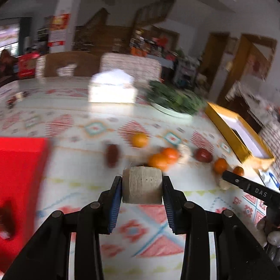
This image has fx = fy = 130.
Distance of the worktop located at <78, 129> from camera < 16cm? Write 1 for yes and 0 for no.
0

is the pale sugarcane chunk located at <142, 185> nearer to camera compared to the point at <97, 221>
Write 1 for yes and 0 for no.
0

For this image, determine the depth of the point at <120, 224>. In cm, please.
15.0

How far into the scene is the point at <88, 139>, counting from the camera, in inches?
10.3

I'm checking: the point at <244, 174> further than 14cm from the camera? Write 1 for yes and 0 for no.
1

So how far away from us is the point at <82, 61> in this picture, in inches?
28.2

